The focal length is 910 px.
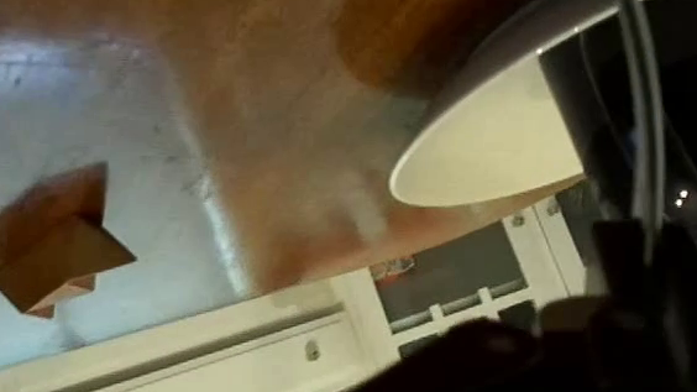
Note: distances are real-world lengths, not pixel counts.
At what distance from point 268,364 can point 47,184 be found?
163.1 cm

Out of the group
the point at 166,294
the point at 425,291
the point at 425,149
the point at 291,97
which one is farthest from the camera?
the point at 425,291

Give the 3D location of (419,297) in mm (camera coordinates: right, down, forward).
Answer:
(172, 241, 2156)

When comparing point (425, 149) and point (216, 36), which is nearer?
point (216, 36)

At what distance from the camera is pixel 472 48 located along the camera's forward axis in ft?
1.056

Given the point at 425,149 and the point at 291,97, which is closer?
the point at 291,97

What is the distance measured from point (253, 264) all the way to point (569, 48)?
0.885 feet

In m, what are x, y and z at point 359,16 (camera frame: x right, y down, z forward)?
(0.004, -0.053, 0.269)

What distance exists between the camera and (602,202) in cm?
30.6

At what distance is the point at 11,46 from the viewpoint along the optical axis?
226 millimetres

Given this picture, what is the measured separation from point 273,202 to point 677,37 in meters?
0.199

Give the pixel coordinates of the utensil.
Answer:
(639,57)

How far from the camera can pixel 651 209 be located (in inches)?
6.31

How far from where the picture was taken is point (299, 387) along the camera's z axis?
6.227ft

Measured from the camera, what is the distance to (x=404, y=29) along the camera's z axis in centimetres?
28.7

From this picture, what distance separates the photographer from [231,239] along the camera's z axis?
0.457 metres

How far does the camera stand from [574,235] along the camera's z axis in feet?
7.553

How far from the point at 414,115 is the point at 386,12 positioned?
101 mm
